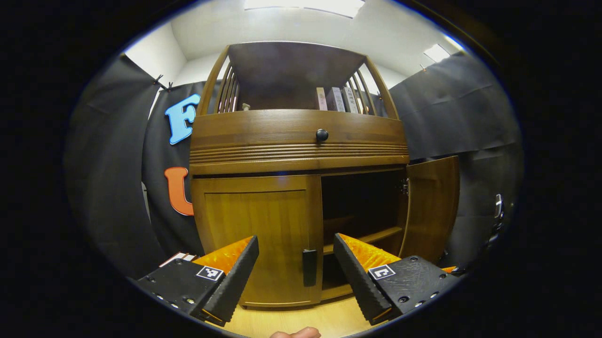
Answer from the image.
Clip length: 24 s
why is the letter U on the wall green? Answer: It isn't green, the U is red-orange.
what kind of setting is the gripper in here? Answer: It's an indoor space with dark sheeting on the walls and a wooden cabinet in front of the gripper.
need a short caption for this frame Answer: A two-jaw gripper faces a wooden cabinet, seen through a fisheye lens.
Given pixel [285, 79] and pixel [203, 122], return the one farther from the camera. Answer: Pixel [285, 79].
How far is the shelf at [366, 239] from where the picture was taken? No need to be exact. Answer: About 0.35 meters.
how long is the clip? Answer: 24 s
